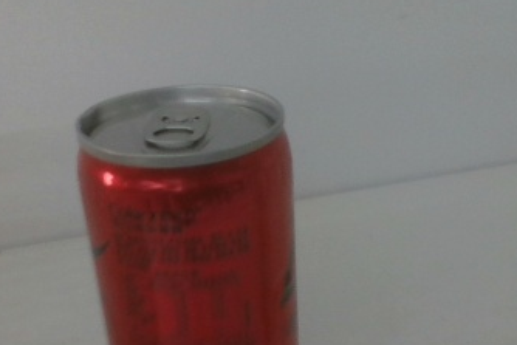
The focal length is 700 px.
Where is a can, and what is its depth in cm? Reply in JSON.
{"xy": [194, 297], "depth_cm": 15.8}
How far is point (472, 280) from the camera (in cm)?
36.5
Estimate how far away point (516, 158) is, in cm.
49.2
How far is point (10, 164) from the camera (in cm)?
42.2
